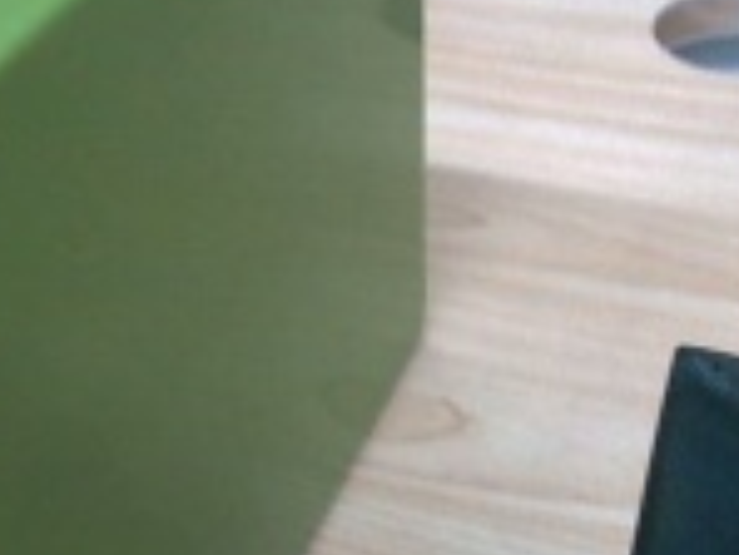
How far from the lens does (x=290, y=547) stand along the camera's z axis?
0.191 metres

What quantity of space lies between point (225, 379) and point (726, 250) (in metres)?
0.153

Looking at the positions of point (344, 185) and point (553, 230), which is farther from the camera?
point (553, 230)

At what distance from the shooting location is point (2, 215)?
3.66 inches

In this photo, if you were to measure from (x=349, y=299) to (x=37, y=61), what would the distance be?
4.11 inches

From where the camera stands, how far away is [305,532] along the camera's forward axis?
197 mm

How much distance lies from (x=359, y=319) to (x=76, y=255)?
97 millimetres

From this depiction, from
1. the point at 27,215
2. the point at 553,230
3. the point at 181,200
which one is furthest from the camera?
the point at 553,230

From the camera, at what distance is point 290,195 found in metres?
0.157

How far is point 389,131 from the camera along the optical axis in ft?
0.629

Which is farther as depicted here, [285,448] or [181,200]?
[285,448]

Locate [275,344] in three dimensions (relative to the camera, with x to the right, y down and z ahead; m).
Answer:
(-0.014, 0.010, 0.164)

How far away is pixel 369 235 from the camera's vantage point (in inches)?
7.65

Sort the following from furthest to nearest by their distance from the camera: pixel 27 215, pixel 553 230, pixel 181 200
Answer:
1. pixel 553 230
2. pixel 181 200
3. pixel 27 215

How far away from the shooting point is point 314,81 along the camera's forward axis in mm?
156

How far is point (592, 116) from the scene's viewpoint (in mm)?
309

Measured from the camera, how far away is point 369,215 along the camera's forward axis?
19.2cm

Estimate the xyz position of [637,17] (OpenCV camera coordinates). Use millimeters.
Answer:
(74, -75, 348)

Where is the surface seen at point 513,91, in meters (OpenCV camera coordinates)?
(0.037, -0.051, 0.322)

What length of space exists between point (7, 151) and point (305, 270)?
8.0 cm

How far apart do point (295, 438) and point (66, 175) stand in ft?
0.289

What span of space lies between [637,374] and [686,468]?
0.463 ft
